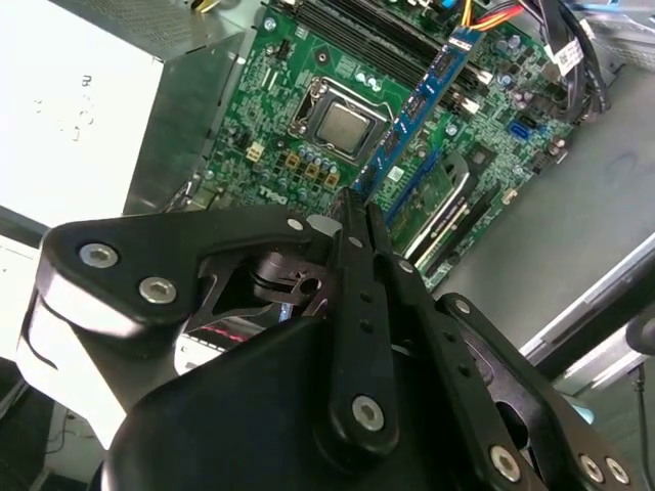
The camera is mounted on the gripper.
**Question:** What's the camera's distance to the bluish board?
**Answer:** 16.3 cm

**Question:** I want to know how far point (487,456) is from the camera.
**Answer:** 6.5 cm

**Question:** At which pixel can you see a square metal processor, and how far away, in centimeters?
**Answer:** (343,125), 31.7 cm

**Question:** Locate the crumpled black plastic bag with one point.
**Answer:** Can't see any crumpled black plastic bag

